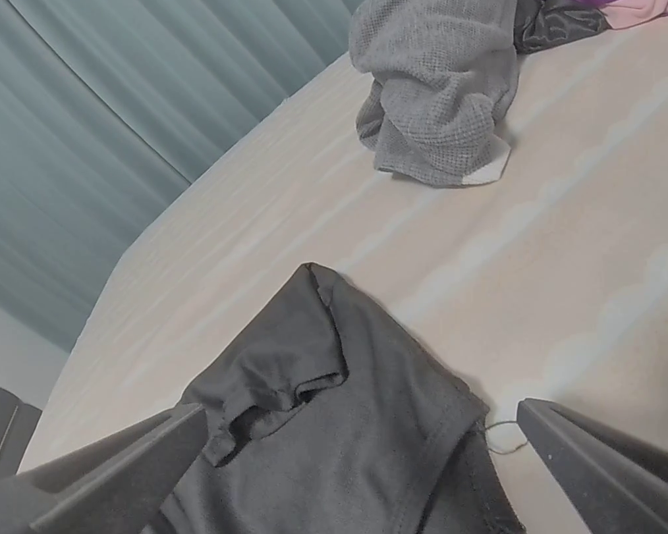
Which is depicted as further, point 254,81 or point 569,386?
point 254,81

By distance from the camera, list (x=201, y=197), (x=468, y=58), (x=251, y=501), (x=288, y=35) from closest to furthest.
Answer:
1. (x=251, y=501)
2. (x=468, y=58)
3. (x=201, y=197)
4. (x=288, y=35)

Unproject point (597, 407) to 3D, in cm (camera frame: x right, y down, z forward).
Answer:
(9.3, 5.2, 9.7)

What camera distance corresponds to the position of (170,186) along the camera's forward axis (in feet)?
4.725

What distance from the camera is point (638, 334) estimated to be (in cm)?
10.0

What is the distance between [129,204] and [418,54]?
1622 millimetres

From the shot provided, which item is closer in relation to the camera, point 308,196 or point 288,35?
point 308,196

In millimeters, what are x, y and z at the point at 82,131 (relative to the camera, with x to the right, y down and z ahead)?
(-1099, -564, 1218)

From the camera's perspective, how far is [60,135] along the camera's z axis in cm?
120.6

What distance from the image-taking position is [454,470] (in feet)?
0.368

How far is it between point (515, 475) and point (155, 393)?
1.093 feet

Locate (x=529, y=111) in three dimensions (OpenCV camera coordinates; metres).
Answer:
(0.147, -0.116, 0.217)

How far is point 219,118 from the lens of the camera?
1.296m

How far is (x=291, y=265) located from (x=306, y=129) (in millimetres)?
373

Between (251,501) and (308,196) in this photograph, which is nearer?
(251,501)

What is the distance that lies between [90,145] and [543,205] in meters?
1.690

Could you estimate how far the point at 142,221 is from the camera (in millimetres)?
1523

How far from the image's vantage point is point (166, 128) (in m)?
1.284

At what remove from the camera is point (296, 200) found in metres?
0.383

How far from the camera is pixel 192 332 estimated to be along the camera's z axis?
350 millimetres

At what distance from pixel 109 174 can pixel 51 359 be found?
1.450 m

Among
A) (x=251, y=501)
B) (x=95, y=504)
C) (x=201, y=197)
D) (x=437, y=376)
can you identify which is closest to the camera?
(x=95, y=504)

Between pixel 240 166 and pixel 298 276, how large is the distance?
566 mm
